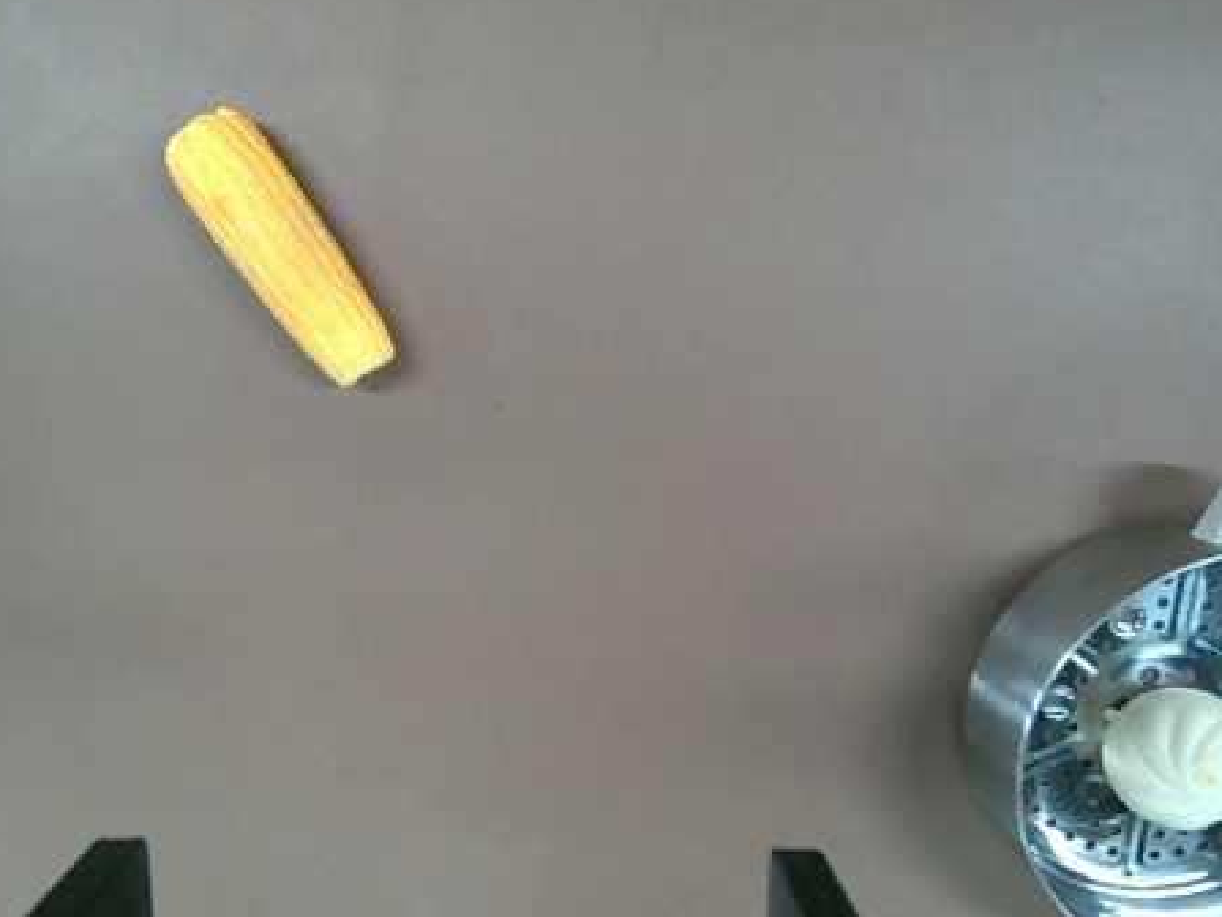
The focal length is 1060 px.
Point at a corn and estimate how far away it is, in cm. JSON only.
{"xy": [249, 203], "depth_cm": 53.0}
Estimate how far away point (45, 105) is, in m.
0.57
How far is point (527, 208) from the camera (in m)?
0.57
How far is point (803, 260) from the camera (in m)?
0.57
